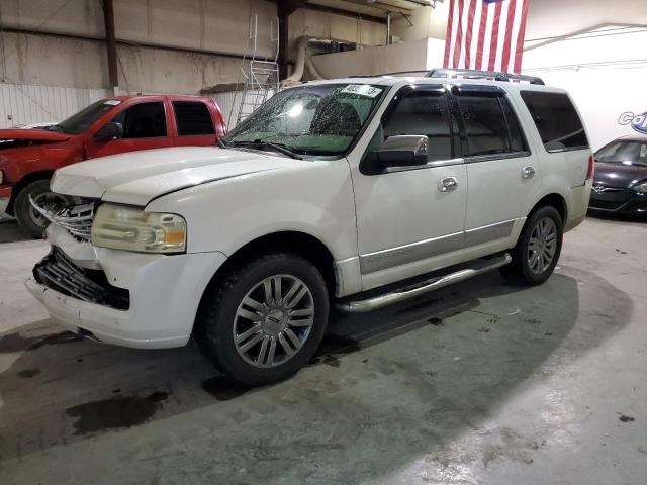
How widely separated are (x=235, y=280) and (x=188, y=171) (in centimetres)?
64

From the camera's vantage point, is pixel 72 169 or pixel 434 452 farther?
pixel 72 169

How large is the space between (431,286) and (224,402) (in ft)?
5.42

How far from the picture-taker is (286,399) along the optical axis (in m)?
2.78

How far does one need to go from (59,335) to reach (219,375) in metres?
1.37

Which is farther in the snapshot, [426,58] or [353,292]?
[426,58]

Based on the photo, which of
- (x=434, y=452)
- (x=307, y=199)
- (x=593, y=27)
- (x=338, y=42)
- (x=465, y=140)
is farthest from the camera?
(x=338, y=42)

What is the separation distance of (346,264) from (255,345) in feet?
2.39

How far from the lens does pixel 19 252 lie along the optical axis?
5871 mm

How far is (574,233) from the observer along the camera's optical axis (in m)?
7.29

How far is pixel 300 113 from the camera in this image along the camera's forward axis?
11.6 ft

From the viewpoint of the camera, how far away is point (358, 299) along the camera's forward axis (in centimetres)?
361

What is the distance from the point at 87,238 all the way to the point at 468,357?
245cm

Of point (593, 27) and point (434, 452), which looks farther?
point (593, 27)

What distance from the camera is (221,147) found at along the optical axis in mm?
3637

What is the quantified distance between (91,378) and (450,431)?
2.09 metres

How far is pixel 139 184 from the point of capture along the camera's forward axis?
2537 mm

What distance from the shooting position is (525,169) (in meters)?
4.13

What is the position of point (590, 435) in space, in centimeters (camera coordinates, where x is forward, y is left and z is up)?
(249, -132, -96)

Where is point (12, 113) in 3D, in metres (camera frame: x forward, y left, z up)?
(11.21, 6.95, 2.88)

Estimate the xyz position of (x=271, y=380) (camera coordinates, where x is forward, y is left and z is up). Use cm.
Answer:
(291, 30, -80)

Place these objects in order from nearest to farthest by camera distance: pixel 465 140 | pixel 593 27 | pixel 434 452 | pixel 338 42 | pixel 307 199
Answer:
1. pixel 434 452
2. pixel 307 199
3. pixel 465 140
4. pixel 593 27
5. pixel 338 42

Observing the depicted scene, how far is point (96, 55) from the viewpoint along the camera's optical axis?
40.7 feet
